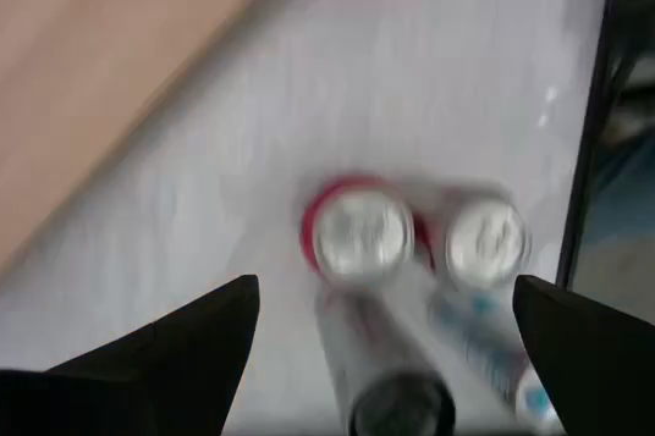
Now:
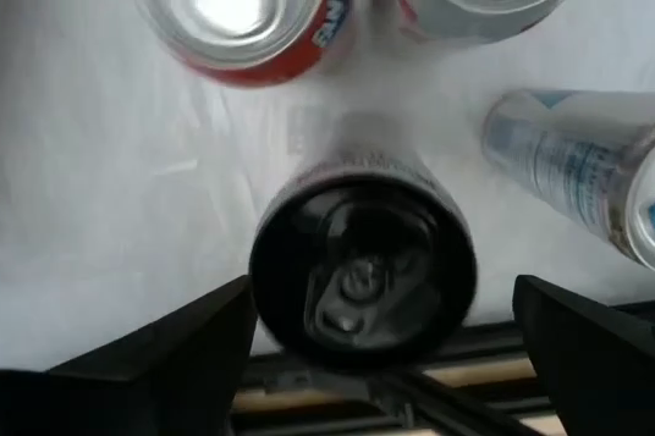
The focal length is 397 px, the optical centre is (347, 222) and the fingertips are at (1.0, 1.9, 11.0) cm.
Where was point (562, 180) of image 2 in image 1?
[485, 362]
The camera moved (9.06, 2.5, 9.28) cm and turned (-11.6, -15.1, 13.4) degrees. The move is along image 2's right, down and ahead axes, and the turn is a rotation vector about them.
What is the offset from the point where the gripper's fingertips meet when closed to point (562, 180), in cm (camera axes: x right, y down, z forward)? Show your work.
In image 1: (485, 362)
Lens distortion: small
Corrected for the turn = (485, 362) rotated by (11.6, 15.1, -13.4) degrees = (631, 239)
Disparity in x = 631 - 562 = 69 px
Pixels from centre = 631 - 347 = 284 px
Depth = (focal length * move right - pixels from centre * move ahead) / disparity = (397 * 9.06 - 284 * 9.28) / 69 = (3596.82 - 2635.52) / 69 = 961.3 / 69 = 13.9 cm
Right of the camera = (x - centre x) * depth / focal length = (562 - 347) * 13.9 / 397 = 7.5 cm
Down from the camera = (y - centre y) * depth / focal length = (180 - 222) * 13.9 / 397 = -1.5 cm
From the fingertips = (right, down, depth) - fingertips = (7.5, -1.5, 13.9) - (1.0, 1.9, 11.0) = (6.5, -3.4, 2.9) cm
Is that point where the fingertips would close? no
